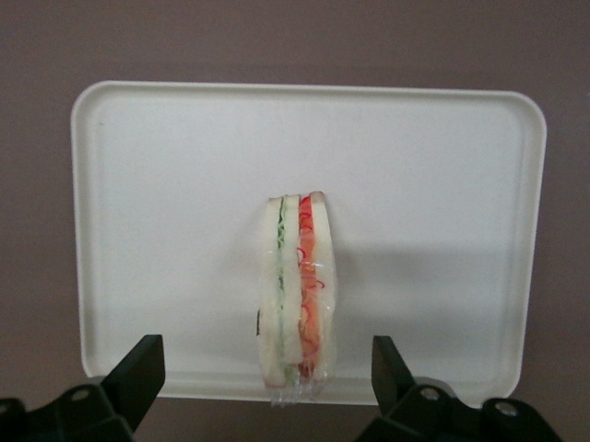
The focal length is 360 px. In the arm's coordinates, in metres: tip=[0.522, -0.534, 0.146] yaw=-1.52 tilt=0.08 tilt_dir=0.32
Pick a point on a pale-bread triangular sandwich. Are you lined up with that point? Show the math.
Pale-bread triangular sandwich: pixel (297, 294)
Spot straight below the gripper: (280, 295)
Offset right in the image: about 0.011 m
Offset up in the image: about 0.001 m
Image right, in the arm's axes = (cos(yaw), sin(yaw)) = (cos(-1.52), sin(-1.52)) = (0.051, -0.999)
Image up, in the arm's axes = (-sin(yaw), cos(yaw)) = (0.999, 0.051)
Move = offset right * image right + offset up * image up = 0.011 * (0.051, -0.999) + 0.001 * (0.999, 0.051) = (0.002, -0.011) m
Goal = tip + move = (0.522, -0.534) + (0.002, -0.011) = (0.524, -0.545) m
Length of the move = sqrt(0.002^2 + (-0.011)^2) = 0.011 m
Lined up (within 0.02 m)? 0.011 < 0.02, so yes
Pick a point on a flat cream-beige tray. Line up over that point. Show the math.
Flat cream-beige tray: pixel (167, 183)
Spot straight below the gripper: (280, 295)
Offset right in the image: about -0.099 m
Offset up in the image: about 0.076 m
Image right, in the arm's axes = (cos(yaw), sin(yaw)) = (cos(-1.52), sin(-1.52)) = (0.051, -0.999)
Image up, in the arm's axes = (-sin(yaw), cos(yaw)) = (0.999, 0.051)
Move = offset right * image right + offset up * image up = -0.099 * (0.051, -0.999) + 0.076 * (0.999, 0.051) = (0.071, 0.103) m
Goal = tip + move = (0.522, -0.534) + (0.071, 0.103) = (0.593, -0.431) m
Length of the move = sqrt(0.071^2 + 0.103^2) = 0.125 m
Lined up before moving (within 0.02 m)? 0.125 >= 0.02, so no
